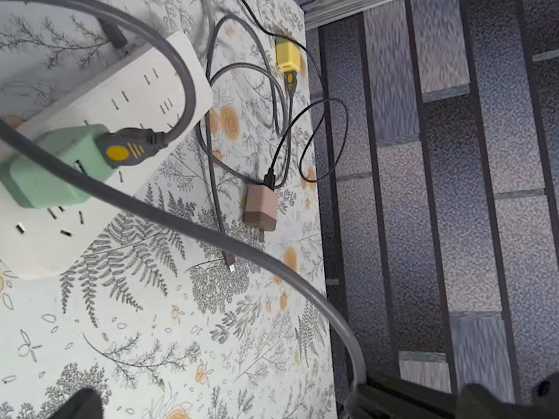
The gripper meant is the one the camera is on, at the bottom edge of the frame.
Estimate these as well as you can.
What distance along the pointing axis separates the jaws from the white power strip? Use a full sentence. -> The axial distance from the jaws to the white power strip is 23.0 cm.
Horizontal and vertical move so the jaws point at the white power strip? Use a full sentence. -> Relative to where the gripper currently aims, the white power strip lies 10.5 cm left and 0.9 cm up.
